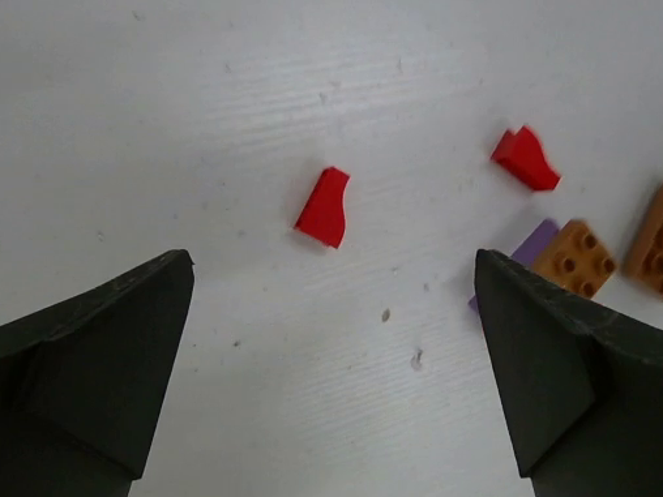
Would the orange-brown brick @ column 576, row 256 have to move leftward in the picture to reach its centre?
(a) no
(b) yes
b
In normalised coordinates running from -1 at the right edge to +1 at the left edge, is the orange-brown brick @ column 576, row 256's horizontal coordinate positive or negative?
(a) positive
(b) negative
b
